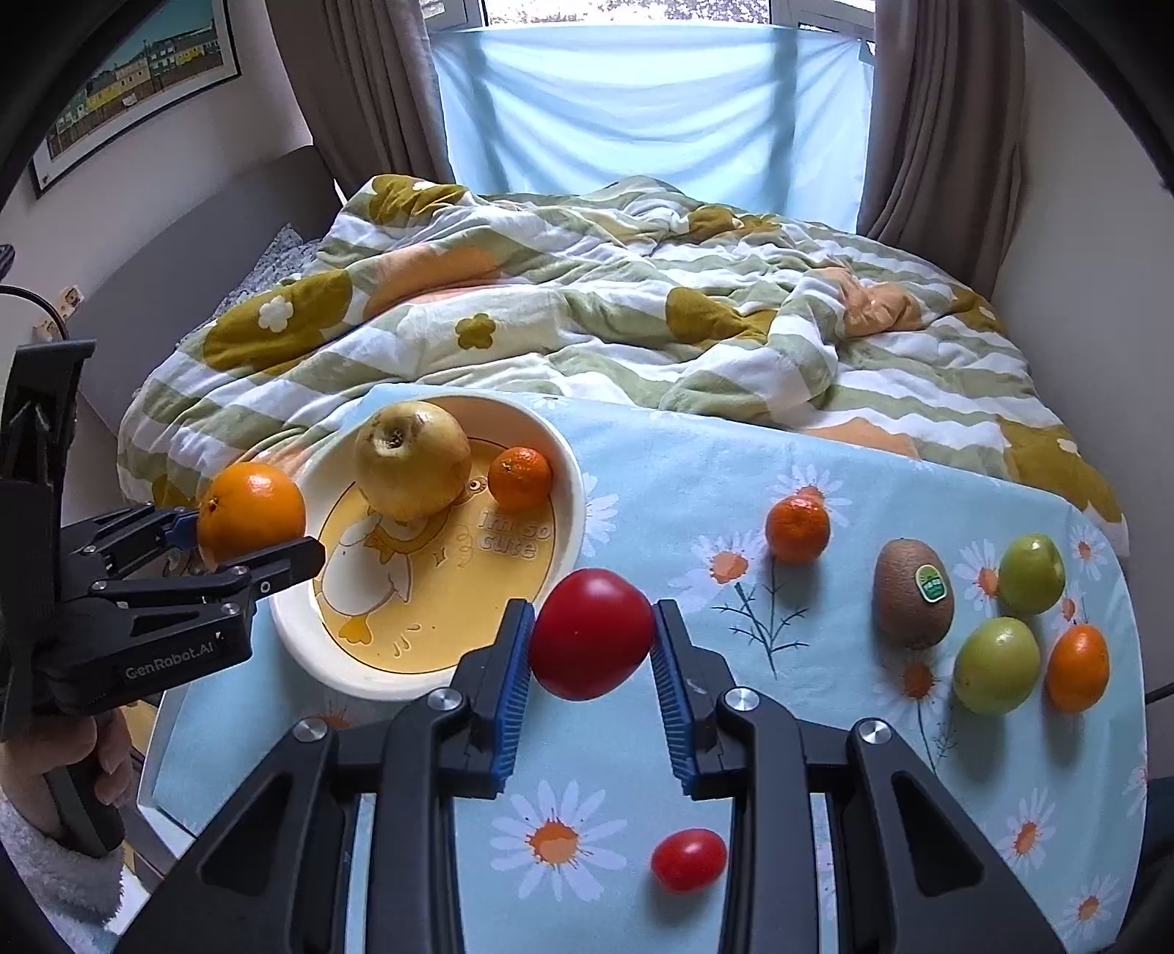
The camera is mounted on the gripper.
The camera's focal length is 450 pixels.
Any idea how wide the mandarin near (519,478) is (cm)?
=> 3.7 centimetres.
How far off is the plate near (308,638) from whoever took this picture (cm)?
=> 20.8 centimetres.
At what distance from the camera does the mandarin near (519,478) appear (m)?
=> 0.244 metres.
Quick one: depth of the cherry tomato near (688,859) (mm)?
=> 139 millimetres.
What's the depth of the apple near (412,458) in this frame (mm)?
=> 229 millimetres.
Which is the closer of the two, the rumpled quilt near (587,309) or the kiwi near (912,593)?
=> The kiwi.
